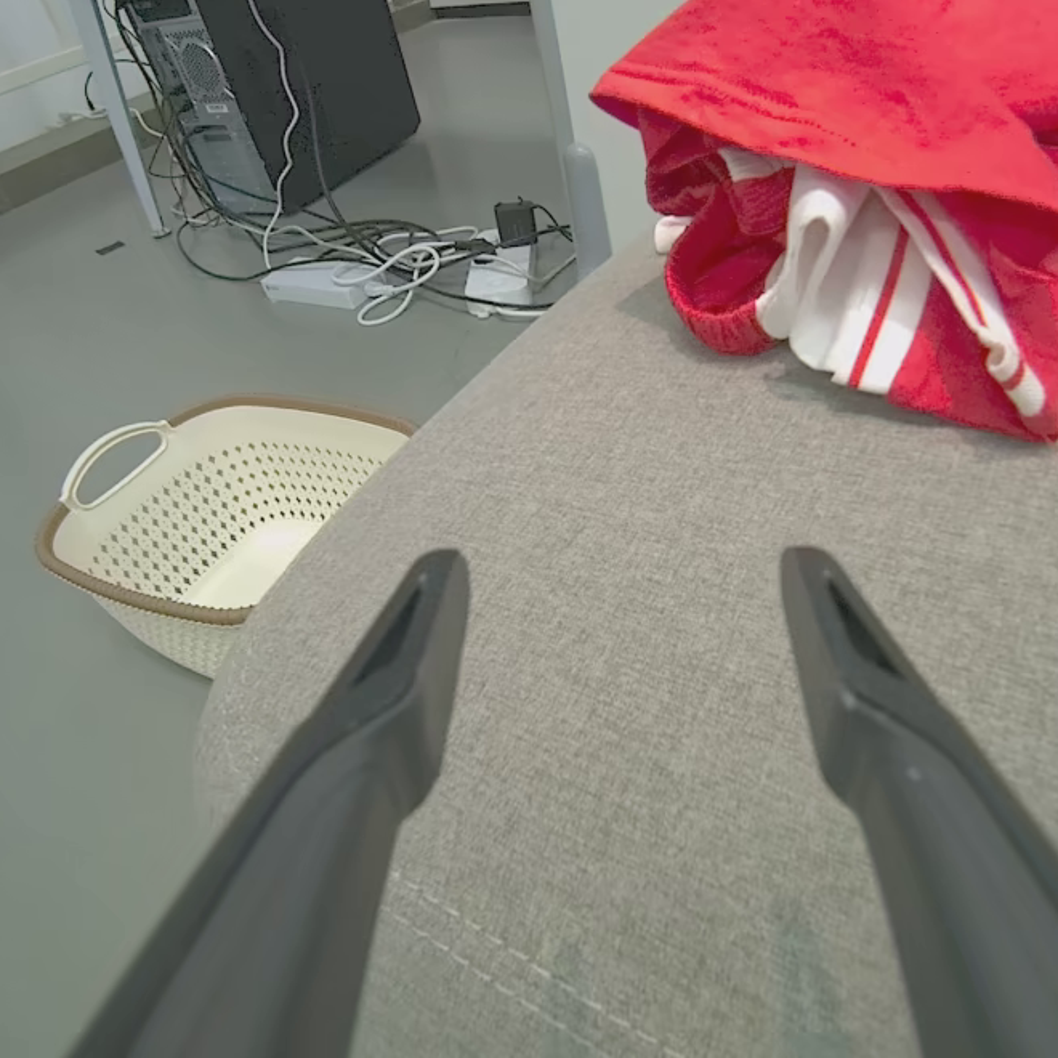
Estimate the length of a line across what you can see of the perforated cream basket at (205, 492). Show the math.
True span ≈ 26.2 cm
Endpoints: (108, 611), (284, 398)
Apparent span = √((284 − 108)² + (611 − 398)²) = 276 px
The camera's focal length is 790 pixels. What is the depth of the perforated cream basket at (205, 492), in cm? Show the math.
Depth = focal length × true span / apparent span = 790 × 26.2 / 276 = 75.0 cm
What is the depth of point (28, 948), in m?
0.572
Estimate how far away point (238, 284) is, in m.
1.422
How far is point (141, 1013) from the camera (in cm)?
5.2
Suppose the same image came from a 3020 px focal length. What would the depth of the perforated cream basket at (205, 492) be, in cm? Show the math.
Depth = focal length × true span / apparent span = 3020 × 26.2 / 276 = 286.7 cm
